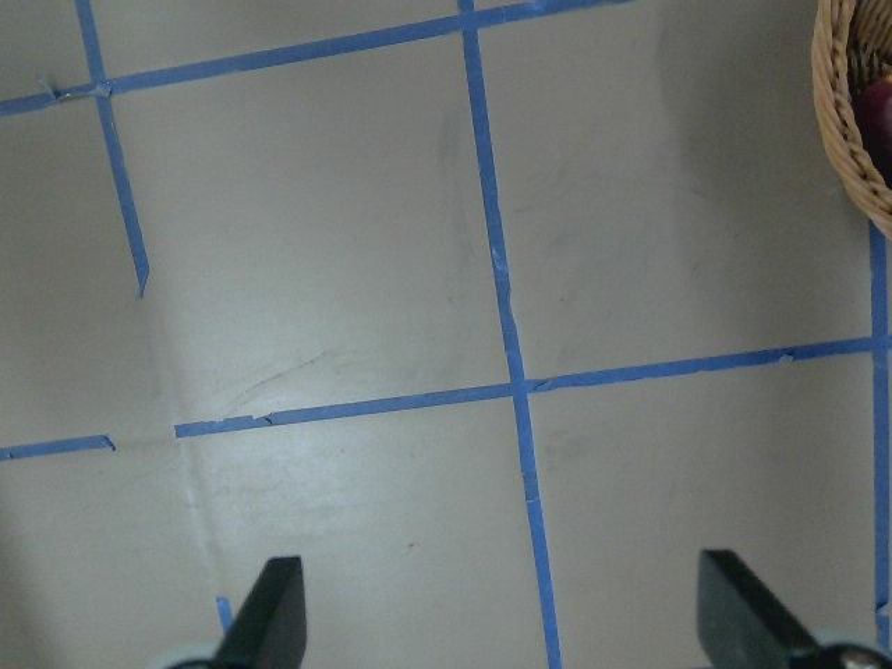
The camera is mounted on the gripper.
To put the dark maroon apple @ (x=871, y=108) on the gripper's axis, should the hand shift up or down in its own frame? up
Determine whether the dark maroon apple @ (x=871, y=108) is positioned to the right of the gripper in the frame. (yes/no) Yes
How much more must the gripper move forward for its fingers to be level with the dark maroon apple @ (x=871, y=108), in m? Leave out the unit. 0.219
